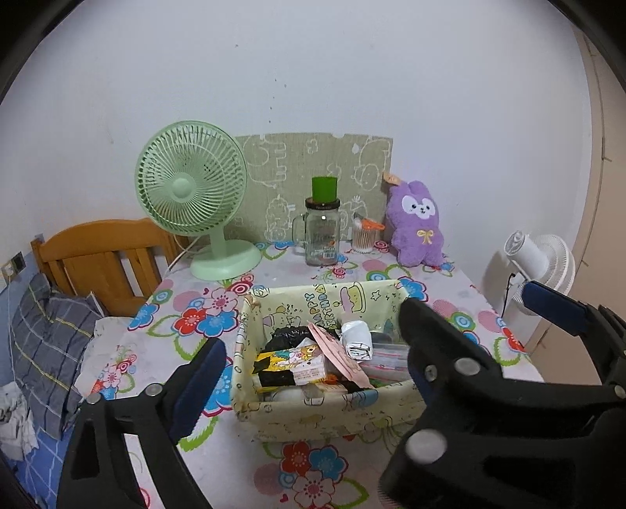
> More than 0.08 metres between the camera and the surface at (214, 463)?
yep
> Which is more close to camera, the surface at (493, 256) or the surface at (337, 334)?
surface at (337, 334)
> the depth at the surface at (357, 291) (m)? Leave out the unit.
0.295
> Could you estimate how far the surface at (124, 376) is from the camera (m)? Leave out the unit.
0.251
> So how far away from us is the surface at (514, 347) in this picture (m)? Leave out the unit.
0.295
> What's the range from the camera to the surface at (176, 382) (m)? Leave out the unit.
0.073
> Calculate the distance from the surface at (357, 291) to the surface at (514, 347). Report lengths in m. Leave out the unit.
0.311
